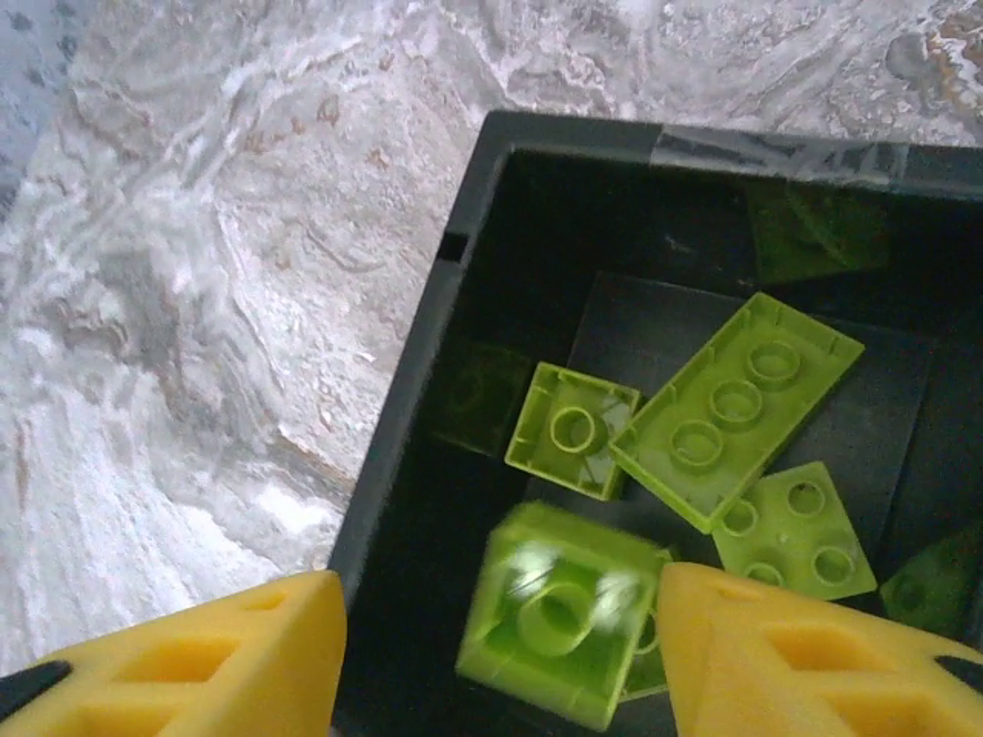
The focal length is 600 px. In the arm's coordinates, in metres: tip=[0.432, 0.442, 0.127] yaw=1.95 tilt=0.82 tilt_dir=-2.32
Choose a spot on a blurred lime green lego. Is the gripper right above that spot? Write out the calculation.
Blurred lime green lego: at (561, 630)
Where the gripper would land: (589, 578)
Gap right in the image ~ -0.008 m
Gap up in the image ~ -0.011 m
Image right, in the arm's axes = (cos(yaw), sin(yaw)) = (cos(1.95), sin(1.95)) = (-0.370, 0.929)
Image up, in the arm's axes = (-sin(yaw), cos(yaw)) = (-0.929, -0.370)
Move = gap right * image right + gap up * image up = -0.008 * (-0.370, 0.929) + (-0.011) * (-0.929, -0.370) = (0.013, -0.003) m
New position = tip + move = (0.432, 0.442) + (0.013, -0.003) = (0.445, 0.439) m
Distance to move = sqrt(0.013**2 + (-0.003)**2) = 0.013 m
Lined up (within 0.02 m)? 0.013 < 0.02, so yes
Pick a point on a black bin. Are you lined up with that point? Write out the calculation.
Black bin: at (407, 353)
Where the gripper would land: (589, 578)
Gap right in the image ~ -0.030 m
Gap up in the image ~ 0.050 m
Image right, in the arm's axes = (cos(yaw), sin(yaw)) = (cos(1.95), sin(1.95)) = (-0.370, 0.929)
Image up, in the arm's axes = (-sin(yaw), cos(yaw)) = (-0.929, -0.370)
Move = gap right * image right + gap up * image up = -0.030 * (-0.370, 0.929) + 0.050 * (-0.929, -0.370) = (-0.035, -0.046) m
New position = tip + move = (0.432, 0.442) + (-0.035, -0.046) = (0.397, 0.396) m
Distance to move = sqrt((-0.035)**2 + (-0.046)**2) = 0.058 m
Lined up (within 0.02 m)? 0.058 >= 0.02, so no
